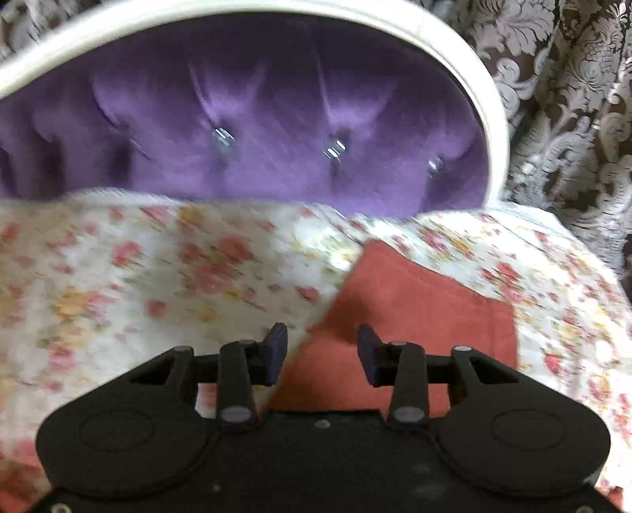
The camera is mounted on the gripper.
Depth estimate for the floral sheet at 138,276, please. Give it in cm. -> 16.2 centimetres
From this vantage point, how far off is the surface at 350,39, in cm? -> 16.0 centimetres
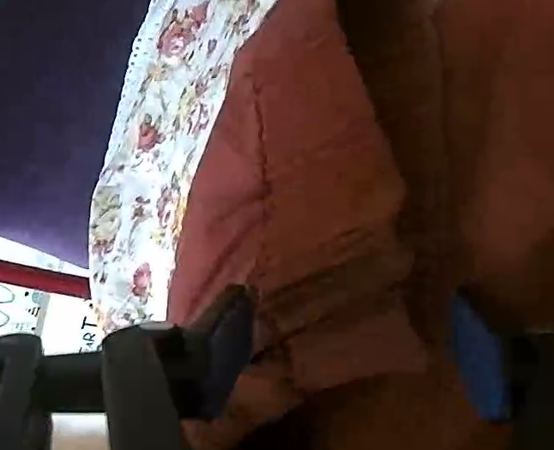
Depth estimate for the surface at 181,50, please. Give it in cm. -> 47.6 centimetres
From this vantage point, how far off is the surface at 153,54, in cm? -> 55.7 centimetres
